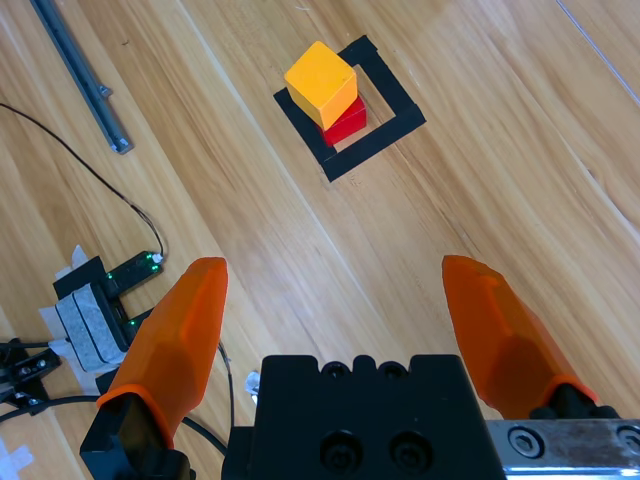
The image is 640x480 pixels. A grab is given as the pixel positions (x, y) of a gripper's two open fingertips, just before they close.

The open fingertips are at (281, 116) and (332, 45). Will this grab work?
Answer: Yes

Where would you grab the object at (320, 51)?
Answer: [[283, 86], [365, 97]]

